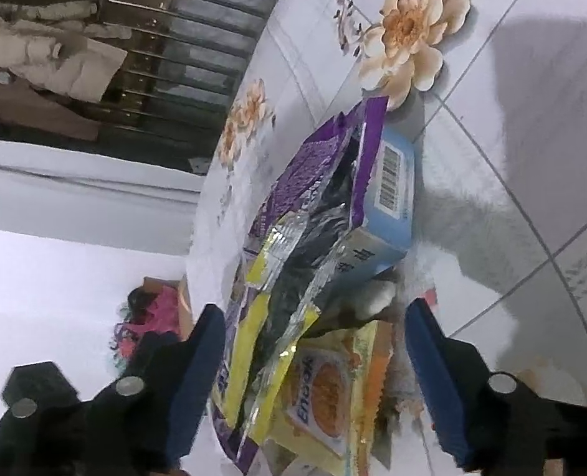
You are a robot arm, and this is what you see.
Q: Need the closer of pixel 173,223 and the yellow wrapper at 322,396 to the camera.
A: The yellow wrapper at 322,396, I think.
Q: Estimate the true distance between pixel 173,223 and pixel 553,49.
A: It's about 1.529 meters.
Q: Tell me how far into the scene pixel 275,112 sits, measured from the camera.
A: About 0.395 meters.
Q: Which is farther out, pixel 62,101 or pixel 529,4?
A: That's pixel 62,101.
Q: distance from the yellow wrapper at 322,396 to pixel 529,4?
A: approx 0.234 meters
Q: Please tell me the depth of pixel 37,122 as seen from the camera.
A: Pixel 37,122 sits about 1.656 meters away.
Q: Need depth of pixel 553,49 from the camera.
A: It's 0.121 meters away.
